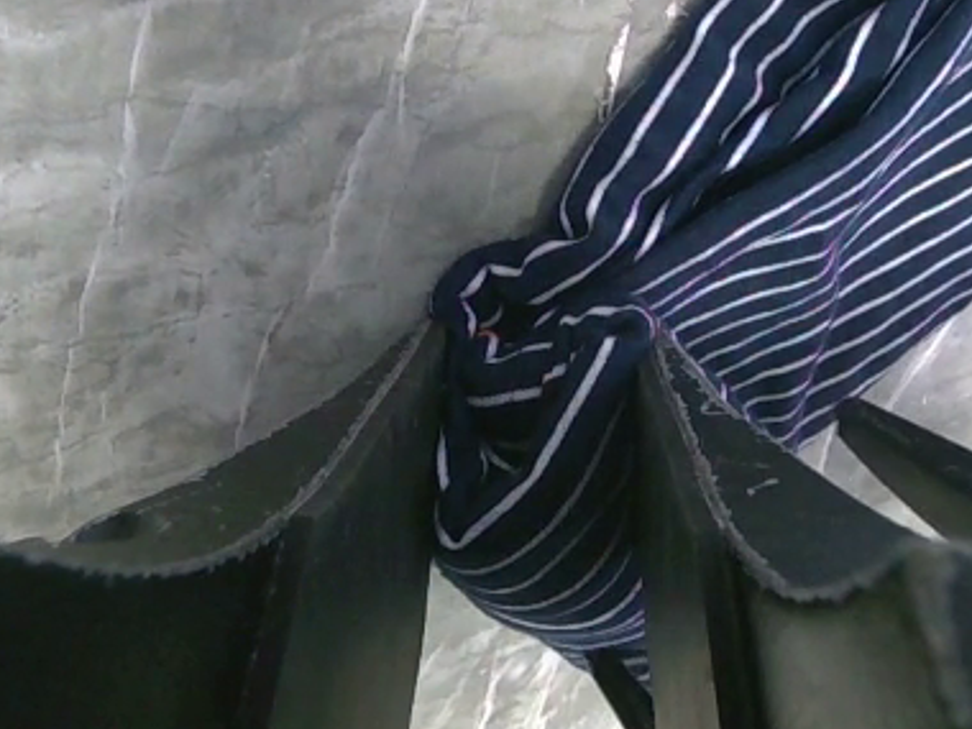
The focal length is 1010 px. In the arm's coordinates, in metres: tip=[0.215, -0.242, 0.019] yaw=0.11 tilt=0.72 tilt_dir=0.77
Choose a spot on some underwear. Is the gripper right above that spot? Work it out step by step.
Underwear: pixel (891, 90)
Where the gripper would land: (540, 345)
Gap right in the image ≈ 0.062 m
Gap up in the image ≈ 0.030 m
Image right, in the arm's axes = (cos(yaw), sin(yaw)) = (cos(0.11), sin(0.11)) = (0.994, 0.110)
Image up, in the arm's axes = (-sin(yaw), cos(yaw)) = (-0.110, 0.994)
Move = gap right · image right + gap up · image up = 0.062 · (0.994, 0.110) + 0.030 · (-0.110, 0.994) = (0.058, 0.037) m
Target = tip + move = (0.215, -0.242) + (0.058, 0.037) = (0.273, -0.205) m
Distance to move = √(0.058² + 0.037²) = 0.069 m
Lined up (within 0.02 m)? 0.069 ≥ 0.02, so no
